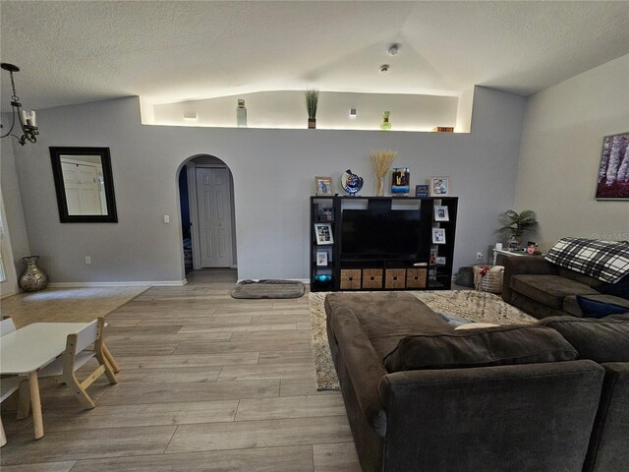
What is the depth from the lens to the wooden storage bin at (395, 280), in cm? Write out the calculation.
Opposite edges: (384, 278), (405, 278)
Real size across the view ~ 31.7 cm
Size in pixels = 405 - 384 = 21 px
Focal length ~ 260 px
Depth = focal length * real size / size in pixels = 260 * 31.7 / 21 = 392.5 cm
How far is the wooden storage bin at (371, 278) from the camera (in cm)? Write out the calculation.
Opposite edges: (362, 278), (382, 278)
Real size across the view ~ 31.0 cm
Size in pixels = 382 - 362 = 20 px
Depth = focal length * real size / size in pixels = 260 * 31.0 / 20 = 403.0 cm
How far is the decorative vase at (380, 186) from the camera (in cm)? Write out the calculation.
Opposite edges: (380, 177), (380, 196)
Real size across the view ~ 29.2 cm
Size in pixels = 196 - 177 = 19 px
Depth = focal length * real size / size in pixels = 260 * 29.2 / 19 = 399.6 cm
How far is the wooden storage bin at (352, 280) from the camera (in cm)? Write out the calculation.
Opposite edges: (340, 279), (361, 279)
Real size across the view ~ 31.5 cm
Size in pixels = 361 - 340 = 21 px
Depth = focal length * real size / size in pixels = 260 * 31.5 / 21 = 390.0 cm
